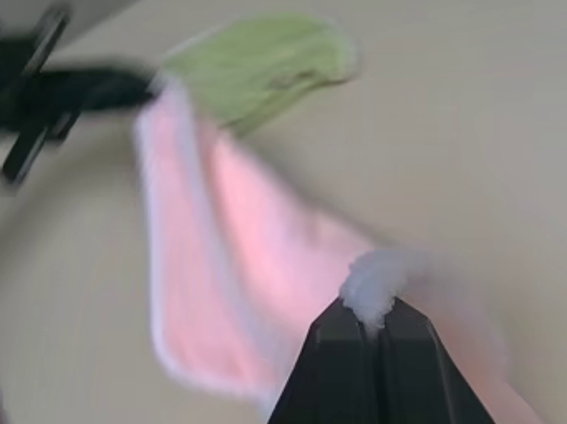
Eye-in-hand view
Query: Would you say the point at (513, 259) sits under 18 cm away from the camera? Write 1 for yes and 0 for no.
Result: 0
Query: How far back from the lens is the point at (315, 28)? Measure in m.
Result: 0.601 m
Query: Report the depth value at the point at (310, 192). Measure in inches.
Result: 20.0 in
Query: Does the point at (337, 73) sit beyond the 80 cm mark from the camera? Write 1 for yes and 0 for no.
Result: 0
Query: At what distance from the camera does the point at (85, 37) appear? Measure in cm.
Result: 75.1 cm
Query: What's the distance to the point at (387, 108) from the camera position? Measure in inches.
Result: 20.7 in
